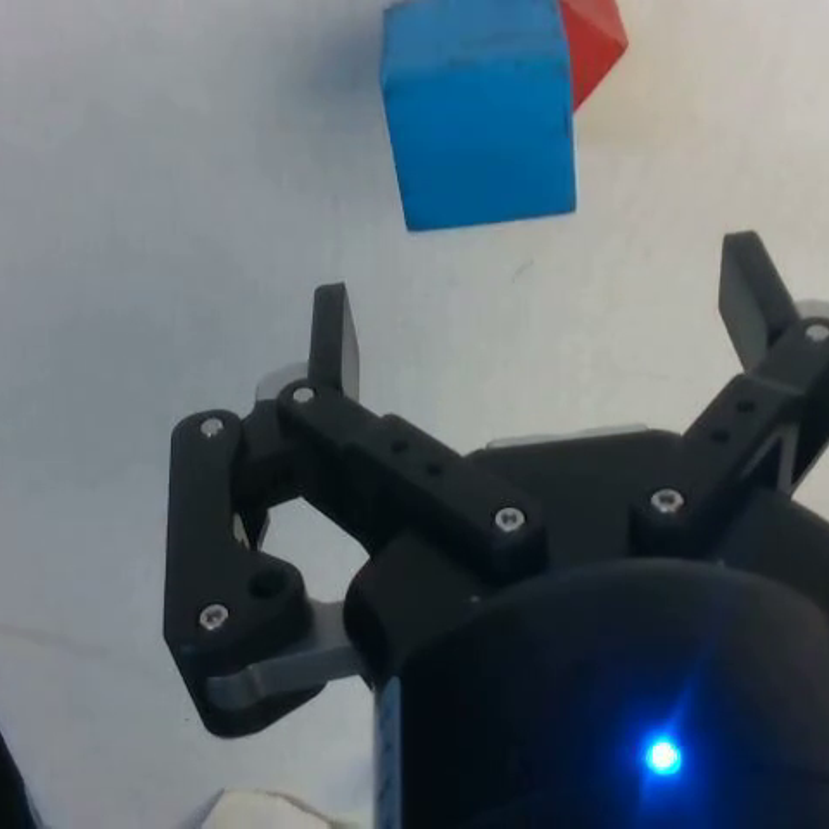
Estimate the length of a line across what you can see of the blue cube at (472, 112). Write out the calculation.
True size ≈ 4.8 cm
Opposite edges: (387, 116), (569, 108)
Apparent size = √((569 - 387)² + (116 - 108)²) = 182 px
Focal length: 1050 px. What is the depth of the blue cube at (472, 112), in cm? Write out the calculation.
Distance = focal length × true size / apparent size = 1050 × 4.8 / 182 = 27.7 cm
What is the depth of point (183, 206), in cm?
41.3
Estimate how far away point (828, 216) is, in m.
0.416
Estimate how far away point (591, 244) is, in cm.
42.5
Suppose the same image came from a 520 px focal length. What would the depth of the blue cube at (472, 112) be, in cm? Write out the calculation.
Distance = focal length × true size / apparent size = 520 × 4.8 / 182 = 13.7 cm
